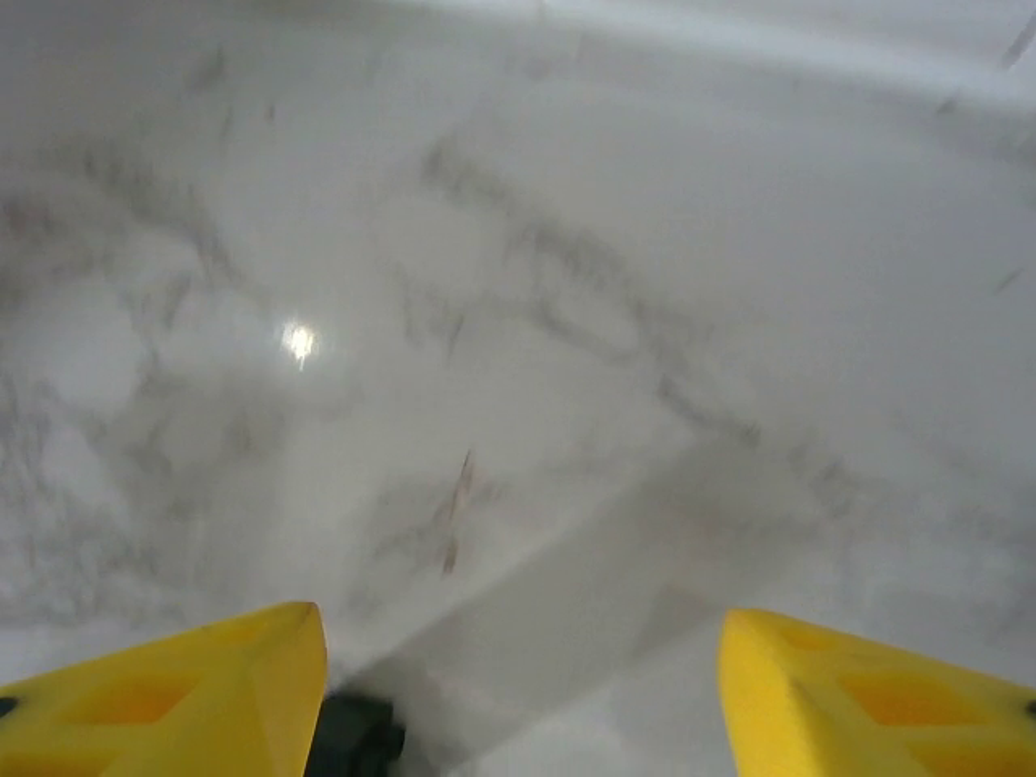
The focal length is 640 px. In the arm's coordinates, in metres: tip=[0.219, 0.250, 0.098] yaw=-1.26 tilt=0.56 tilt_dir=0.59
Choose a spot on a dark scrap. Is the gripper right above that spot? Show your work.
Dark scrap: pixel (356, 742)
Where the gripper would land: (574, 555)
Gap right in the picture ≈ -0.051 m
Gap up in the picture ≈ -0.044 m
Picture right, in the arm's axes = (cos(yaw), sin(yaw)) = (cos(-1.26), sin(-1.26)) = (0.306, -0.952)
Picture up, in the arm's axes = (-sin(yaw), cos(yaw)) = (0.952, 0.306)
Move = gap right × picture right + gap up × picture up = -0.051 × (0.306, -0.952) + (-0.044) × (0.952, 0.306) = (-0.057, 0.035) m
Target = tip + move = (0.219, 0.250) + (-0.057, 0.035) = (0.162, 0.285) m
Length of the move = √((-0.057)² + 0.035²) = 0.067 m
Lined up (within 0.02 m)? 0.067 ≥ 0.02, so no
